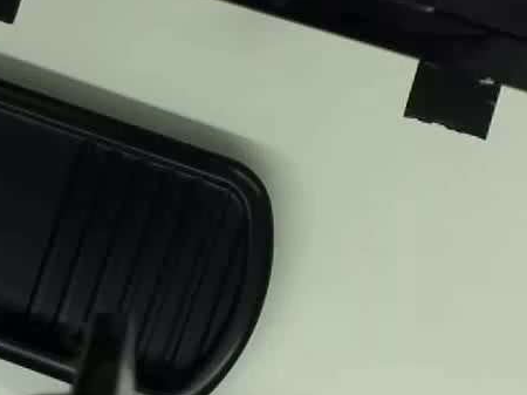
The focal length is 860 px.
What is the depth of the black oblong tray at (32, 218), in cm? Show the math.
Actual size: about 15.4 cm
Edge pixels: (9, 359), (95, 114)
Size in the image = sqrt((95 - 9)^2 + (359 - 114)^2) = 260 px
Depth = focal length * actual size / size in the image = 860 * 15.4 / 260 = 50.9 cm
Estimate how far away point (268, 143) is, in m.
0.518
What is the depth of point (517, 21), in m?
0.496
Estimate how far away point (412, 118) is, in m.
0.509
